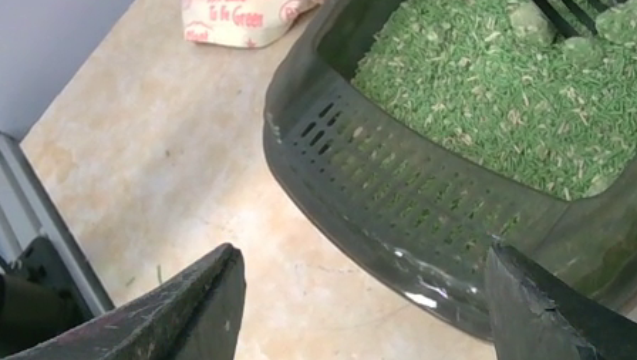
**Question:** In this photo, does pixel (521, 134) lie less than 220 millimetres from the point the shot was taken from?
**Answer:** No.

**Question:** Is pixel (162, 67) nearer the camera than pixel (22, 84), or is it the reverse?
**Answer:** Pixel (162, 67).

**Question:** What's the distance between pixel (22, 84) and pixel (360, 143) in millimeters?
**Answer:** 543 millimetres.

**Question:** How far into the scene is pixel (360, 143), counting from the camera in millimeters?
**Answer:** 340 millimetres.

**Question:** Would you say pixel (164, 187) is behind pixel (225, 336), depth-wise, from the camera's view?
**Answer:** Yes.

**Question:** Quick one: depth of pixel (626, 343) in millimeters?
**Answer:** 82 millimetres.

